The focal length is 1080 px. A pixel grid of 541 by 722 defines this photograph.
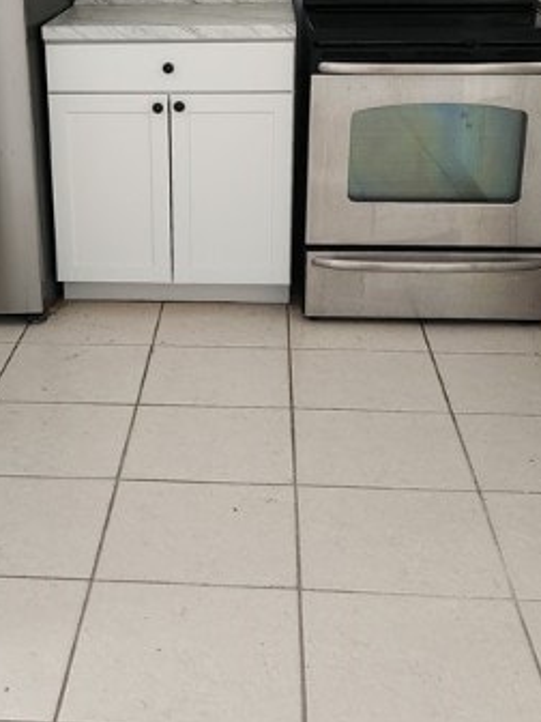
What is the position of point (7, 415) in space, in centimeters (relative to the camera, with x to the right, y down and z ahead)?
(-64, 13, 260)

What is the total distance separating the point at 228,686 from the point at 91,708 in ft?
0.73

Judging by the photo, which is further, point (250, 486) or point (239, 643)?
point (250, 486)

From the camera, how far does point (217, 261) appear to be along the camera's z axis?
3.19 m

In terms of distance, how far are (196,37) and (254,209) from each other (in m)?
0.52

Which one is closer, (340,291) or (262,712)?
(262,712)

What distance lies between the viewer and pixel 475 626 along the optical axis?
1.93 metres

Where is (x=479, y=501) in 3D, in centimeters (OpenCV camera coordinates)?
(43, 29, 230)

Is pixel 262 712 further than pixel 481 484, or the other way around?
pixel 481 484

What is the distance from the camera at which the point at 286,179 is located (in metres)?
3.08

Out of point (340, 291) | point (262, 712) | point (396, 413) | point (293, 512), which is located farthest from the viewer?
point (340, 291)

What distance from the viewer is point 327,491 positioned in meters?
2.32

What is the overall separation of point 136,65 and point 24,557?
149cm

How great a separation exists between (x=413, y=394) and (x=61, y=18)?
149cm

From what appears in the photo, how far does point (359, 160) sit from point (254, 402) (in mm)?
789

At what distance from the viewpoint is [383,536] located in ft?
7.15

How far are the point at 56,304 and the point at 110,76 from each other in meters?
0.73

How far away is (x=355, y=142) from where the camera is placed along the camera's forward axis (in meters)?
2.98

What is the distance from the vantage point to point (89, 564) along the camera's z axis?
2068 millimetres

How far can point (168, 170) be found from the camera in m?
3.07

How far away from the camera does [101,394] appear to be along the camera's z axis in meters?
2.71

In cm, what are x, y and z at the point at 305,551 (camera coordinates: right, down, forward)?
(7, 36, 213)

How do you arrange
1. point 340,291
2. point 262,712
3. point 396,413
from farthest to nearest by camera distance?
point 340,291, point 396,413, point 262,712
